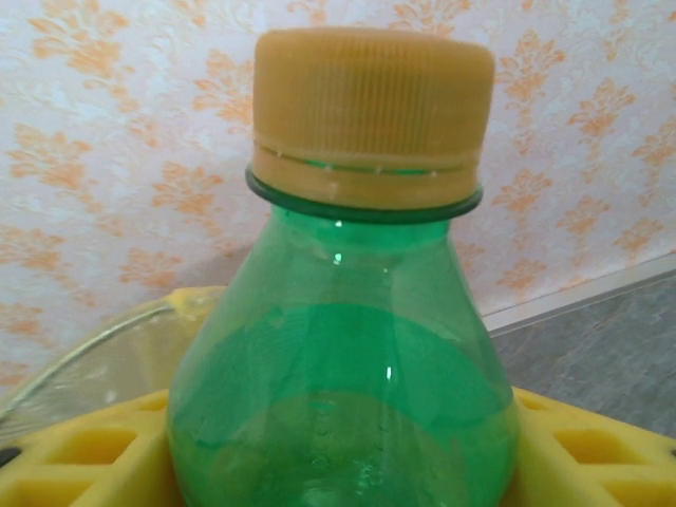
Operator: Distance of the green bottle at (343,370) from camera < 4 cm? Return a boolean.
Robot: False
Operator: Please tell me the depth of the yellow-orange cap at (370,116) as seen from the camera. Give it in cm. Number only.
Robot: 5.9
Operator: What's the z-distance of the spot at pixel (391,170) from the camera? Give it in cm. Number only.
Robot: 6.2
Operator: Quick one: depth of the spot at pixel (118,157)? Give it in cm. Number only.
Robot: 30.4
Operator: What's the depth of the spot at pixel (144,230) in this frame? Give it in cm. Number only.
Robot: 35.1
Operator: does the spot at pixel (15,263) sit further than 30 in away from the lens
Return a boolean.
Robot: False
